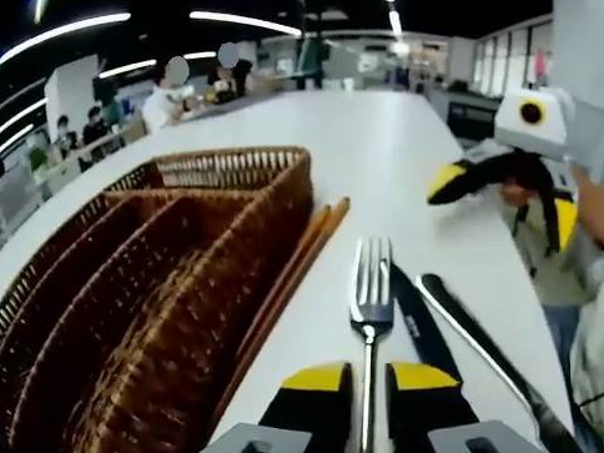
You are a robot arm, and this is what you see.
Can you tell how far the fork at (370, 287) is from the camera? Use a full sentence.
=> The photo places the fork at (370, 287) at a depth of 15.2 centimetres.
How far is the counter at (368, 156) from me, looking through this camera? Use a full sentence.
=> The distance between the camera and the counter at (368, 156) comes out to 35.9 centimetres.
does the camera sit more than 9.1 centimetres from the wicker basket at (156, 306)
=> Yes
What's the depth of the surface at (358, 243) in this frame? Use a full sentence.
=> From the viewpoint of this photo, the surface at (358, 243) is 18.9 centimetres away.
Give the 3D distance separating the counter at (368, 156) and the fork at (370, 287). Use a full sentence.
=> The Euclidean distance from the counter at (368, 156) to the fork at (370, 287) measures 25.4 centimetres.
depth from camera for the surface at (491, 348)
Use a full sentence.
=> In this image, the depth of the surface at (491, 348) is roughly 10.3 centimetres.
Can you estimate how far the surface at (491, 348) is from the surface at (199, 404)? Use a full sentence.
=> The estimated distance from the surface at (491, 348) to the surface at (199, 404) is 15.3 centimetres.
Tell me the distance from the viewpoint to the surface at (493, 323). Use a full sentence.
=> The camera is separated from the surface at (493, 323) by 11.8 centimetres.
